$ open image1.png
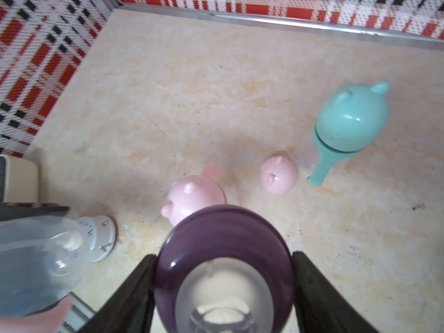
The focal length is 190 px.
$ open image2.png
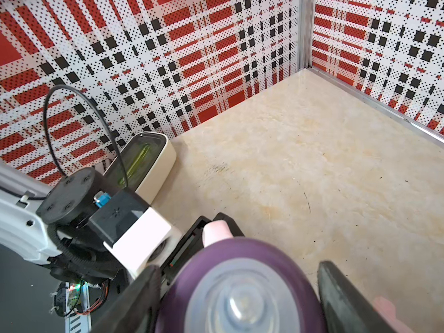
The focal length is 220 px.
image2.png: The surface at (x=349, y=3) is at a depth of 0.568 metres.
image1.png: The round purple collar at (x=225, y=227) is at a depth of 0.086 metres.
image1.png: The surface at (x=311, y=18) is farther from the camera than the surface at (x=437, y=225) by 0.186 metres.
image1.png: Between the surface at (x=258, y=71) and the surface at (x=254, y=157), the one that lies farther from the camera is the surface at (x=258, y=71).
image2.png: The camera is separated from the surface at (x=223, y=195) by 0.535 metres.
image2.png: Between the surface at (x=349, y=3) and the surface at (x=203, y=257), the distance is 0.748 metres.
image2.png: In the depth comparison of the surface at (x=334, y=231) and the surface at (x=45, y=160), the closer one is the surface at (x=334, y=231).
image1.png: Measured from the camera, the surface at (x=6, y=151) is 0.545 metres away.
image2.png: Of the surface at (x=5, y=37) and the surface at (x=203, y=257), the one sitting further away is the surface at (x=5, y=37).
